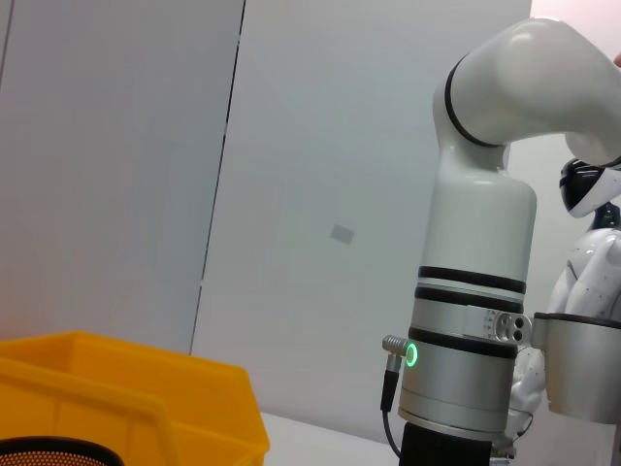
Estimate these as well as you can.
1. What depth would a depth sensor at the camera report for pixel (306, 183)?
It's 84.6 centimetres away.
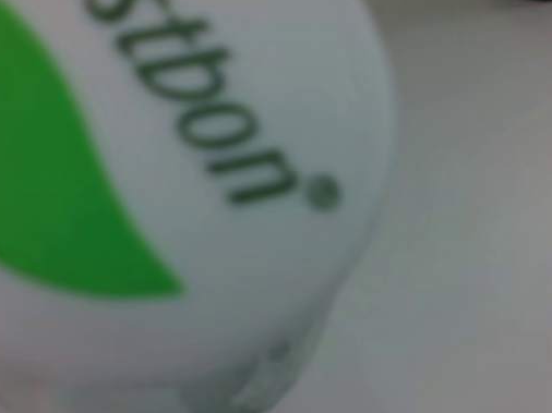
2. What depth would a depth sensor at the camera report for pixel (513, 270)?
It's 23.2 centimetres away.
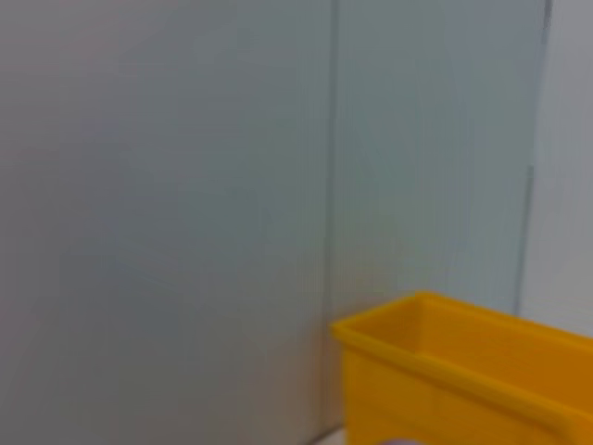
3. What depth would a depth sensor at the camera report for pixel (401, 316)?
It's 52.4 centimetres away.
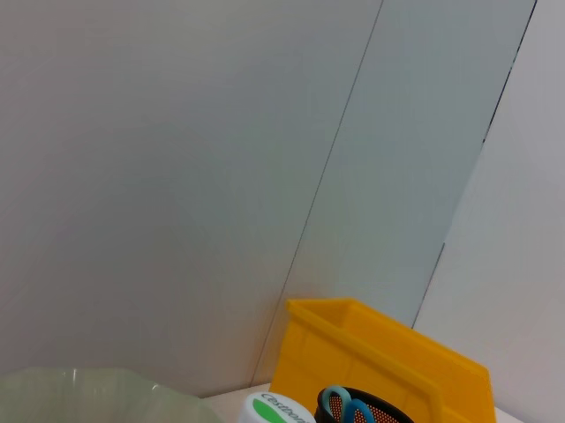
4. What depth would a depth sensor at the camera report for pixel (221, 308)?
It's 55.3 centimetres away.
